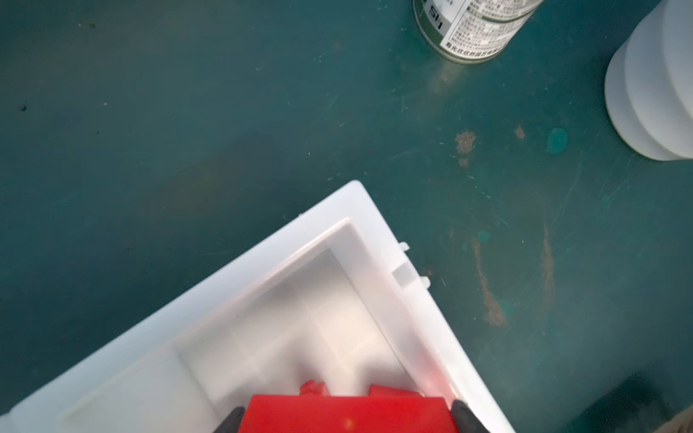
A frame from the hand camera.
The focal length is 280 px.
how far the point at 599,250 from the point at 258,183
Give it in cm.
23 cm.
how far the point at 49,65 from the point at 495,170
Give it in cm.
28 cm.
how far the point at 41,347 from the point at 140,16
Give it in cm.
18 cm.
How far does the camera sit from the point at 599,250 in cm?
19 cm.
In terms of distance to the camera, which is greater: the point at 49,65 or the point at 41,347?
The point at 49,65.
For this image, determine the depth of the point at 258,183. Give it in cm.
17 cm.
